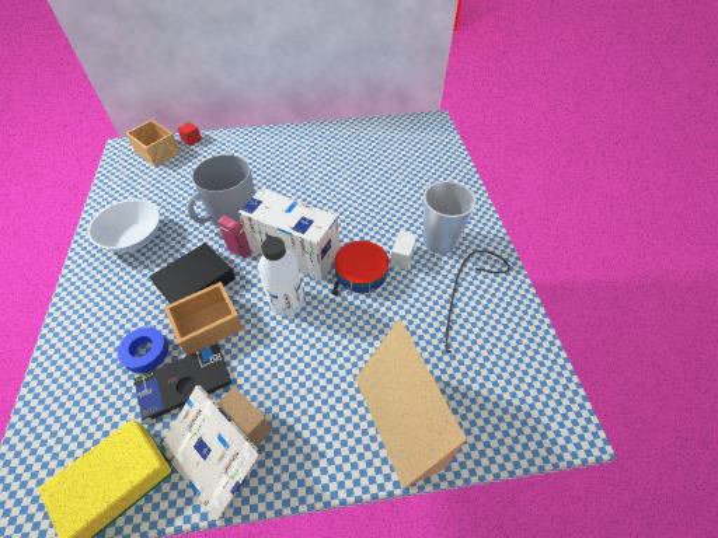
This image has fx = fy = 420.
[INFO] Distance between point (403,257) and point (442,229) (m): 0.074m
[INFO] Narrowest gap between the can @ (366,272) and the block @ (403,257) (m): 0.007m
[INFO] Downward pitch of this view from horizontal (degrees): 53 degrees
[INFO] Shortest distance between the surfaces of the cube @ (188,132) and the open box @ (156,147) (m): 0.025m
